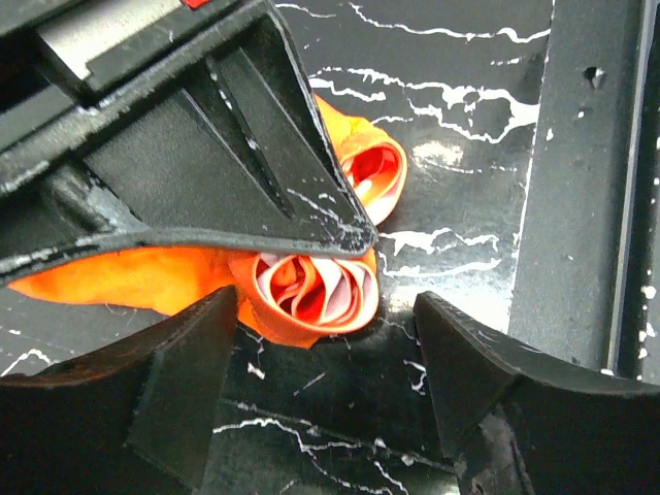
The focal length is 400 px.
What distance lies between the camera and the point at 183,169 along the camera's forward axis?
90 millimetres

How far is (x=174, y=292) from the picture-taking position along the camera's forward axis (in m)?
0.152

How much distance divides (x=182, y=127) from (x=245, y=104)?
1.8 cm

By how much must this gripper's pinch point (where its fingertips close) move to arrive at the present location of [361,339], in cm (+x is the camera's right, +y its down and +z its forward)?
(1.3, 1.5, 0.6)

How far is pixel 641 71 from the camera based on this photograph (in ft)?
0.556

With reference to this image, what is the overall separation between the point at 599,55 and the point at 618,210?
0.073 meters

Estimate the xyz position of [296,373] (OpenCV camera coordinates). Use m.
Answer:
(-0.014, 0.048, 0.157)

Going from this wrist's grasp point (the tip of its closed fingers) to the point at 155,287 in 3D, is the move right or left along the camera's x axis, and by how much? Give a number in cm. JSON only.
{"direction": "left", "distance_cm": 6.5}

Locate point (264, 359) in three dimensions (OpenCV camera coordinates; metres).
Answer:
(-0.027, 0.043, 0.161)

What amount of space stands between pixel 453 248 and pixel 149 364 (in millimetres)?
116

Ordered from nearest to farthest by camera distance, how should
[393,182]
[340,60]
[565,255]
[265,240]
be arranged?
[265,240]
[393,182]
[565,255]
[340,60]

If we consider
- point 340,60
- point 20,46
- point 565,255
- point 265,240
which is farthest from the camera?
point 340,60

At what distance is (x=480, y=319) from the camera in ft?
0.488

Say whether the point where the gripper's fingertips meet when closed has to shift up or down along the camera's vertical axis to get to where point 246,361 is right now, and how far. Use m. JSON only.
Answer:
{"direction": "down", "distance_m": 0.025}

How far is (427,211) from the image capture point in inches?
6.32

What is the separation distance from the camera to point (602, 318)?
0.502ft

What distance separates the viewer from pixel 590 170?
0.551ft

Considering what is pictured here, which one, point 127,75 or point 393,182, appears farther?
point 393,182

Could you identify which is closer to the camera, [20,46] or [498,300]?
[20,46]

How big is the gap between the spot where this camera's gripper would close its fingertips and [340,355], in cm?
2.3

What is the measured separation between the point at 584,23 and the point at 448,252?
126 millimetres

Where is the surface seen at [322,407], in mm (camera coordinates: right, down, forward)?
(-4, 60, 153)

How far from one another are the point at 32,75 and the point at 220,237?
0.159 feet

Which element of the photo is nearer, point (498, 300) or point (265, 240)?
point (265, 240)

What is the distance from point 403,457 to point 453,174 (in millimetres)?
109

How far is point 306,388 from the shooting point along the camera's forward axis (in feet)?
0.510

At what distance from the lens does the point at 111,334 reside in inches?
6.91
